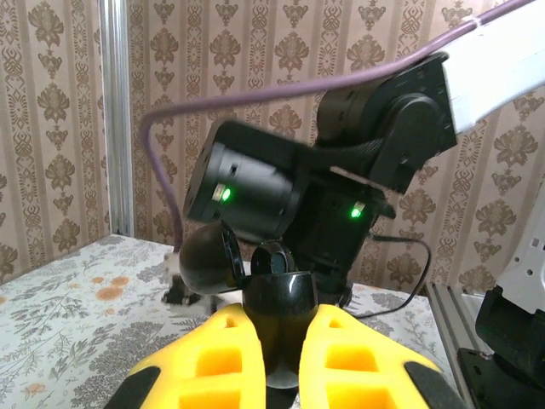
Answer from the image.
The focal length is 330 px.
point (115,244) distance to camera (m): 0.73
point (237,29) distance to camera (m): 0.66
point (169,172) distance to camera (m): 0.78
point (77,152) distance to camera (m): 0.70
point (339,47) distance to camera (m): 0.62
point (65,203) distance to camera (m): 0.69
